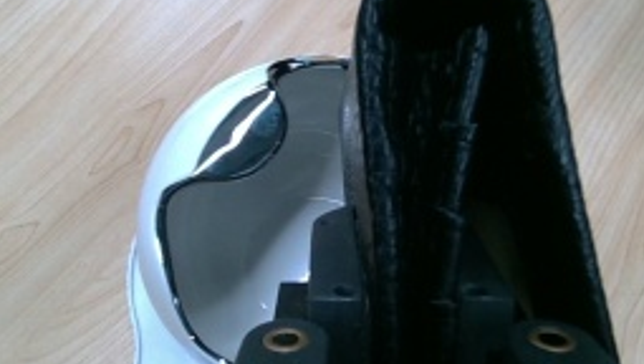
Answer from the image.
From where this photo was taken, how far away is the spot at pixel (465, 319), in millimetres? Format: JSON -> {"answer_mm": 75}
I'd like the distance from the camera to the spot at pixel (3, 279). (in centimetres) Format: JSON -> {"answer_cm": 28.7}
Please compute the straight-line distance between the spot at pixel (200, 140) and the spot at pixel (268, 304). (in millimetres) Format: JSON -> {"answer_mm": 107}
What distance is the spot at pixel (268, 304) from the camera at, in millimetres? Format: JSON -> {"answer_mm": 263}
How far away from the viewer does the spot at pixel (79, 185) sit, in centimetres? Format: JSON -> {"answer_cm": 30.9}
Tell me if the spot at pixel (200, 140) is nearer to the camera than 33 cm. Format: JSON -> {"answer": true}
